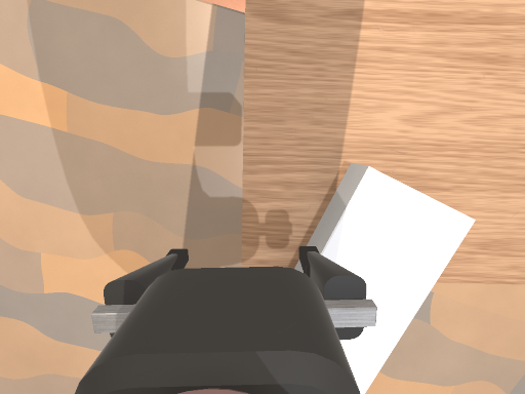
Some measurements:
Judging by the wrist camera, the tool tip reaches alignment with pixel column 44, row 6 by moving up.
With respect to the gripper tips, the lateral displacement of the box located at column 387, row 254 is 9.0 cm to the right.
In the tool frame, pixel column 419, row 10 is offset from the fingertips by 11.5 cm to the right, 14.5 cm up and 5.7 cm forward.
